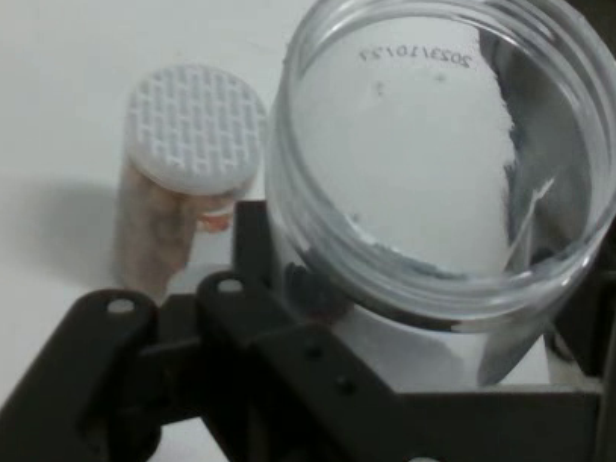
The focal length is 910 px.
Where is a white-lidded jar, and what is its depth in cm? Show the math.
Position in the image: (194, 117)
Endpoints: (121, 177), (245, 189)
Apparent span = √((245 − 121)² + (189 − 177)²) = 125 px
True span ≈ 5.8 cm
Depth = focal length × true span ÷ apparent span = 910 × 5.8 ÷ 125 = 42.2 cm
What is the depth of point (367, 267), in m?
0.154
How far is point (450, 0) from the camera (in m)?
0.186
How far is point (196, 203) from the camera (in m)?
0.402
